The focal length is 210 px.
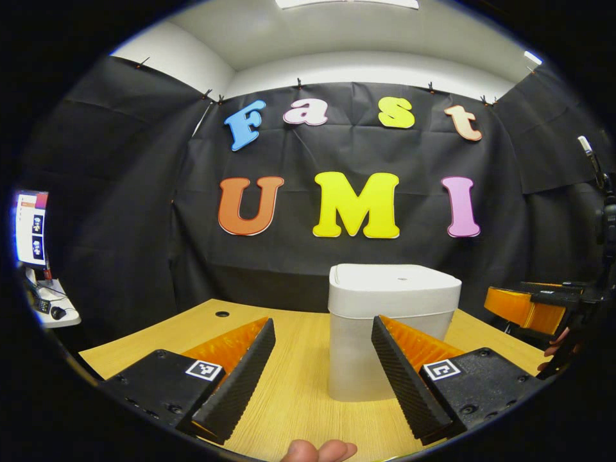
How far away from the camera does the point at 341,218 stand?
30.00 inches

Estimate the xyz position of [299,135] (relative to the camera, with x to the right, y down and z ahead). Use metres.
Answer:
(-0.044, -0.480, 0.824)

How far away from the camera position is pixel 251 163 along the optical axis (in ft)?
2.802

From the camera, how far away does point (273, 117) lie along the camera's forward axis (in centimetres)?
87.1

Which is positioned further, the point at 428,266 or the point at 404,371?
the point at 428,266

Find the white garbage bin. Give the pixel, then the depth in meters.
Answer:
(359,342), 0.224 meters

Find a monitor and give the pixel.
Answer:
[29,227]

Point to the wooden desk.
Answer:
(303, 378)

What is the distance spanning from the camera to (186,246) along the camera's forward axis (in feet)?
2.811

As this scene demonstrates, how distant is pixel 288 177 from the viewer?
0.820m

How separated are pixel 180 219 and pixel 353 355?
0.978 m

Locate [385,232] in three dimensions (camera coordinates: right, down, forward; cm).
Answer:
(29.2, 0.6, 73.0)

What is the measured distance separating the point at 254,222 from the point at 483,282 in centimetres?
101.1

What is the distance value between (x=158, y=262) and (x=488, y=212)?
1.510m

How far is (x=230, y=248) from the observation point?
0.816m

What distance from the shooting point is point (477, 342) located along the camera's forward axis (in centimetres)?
34.1

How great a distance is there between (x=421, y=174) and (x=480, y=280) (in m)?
0.578

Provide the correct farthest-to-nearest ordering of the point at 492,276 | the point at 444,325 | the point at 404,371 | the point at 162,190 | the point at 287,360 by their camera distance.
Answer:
1. the point at 162,190
2. the point at 492,276
3. the point at 287,360
4. the point at 444,325
5. the point at 404,371

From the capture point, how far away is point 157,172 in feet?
2.562

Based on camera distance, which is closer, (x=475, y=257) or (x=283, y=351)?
(x=283, y=351)
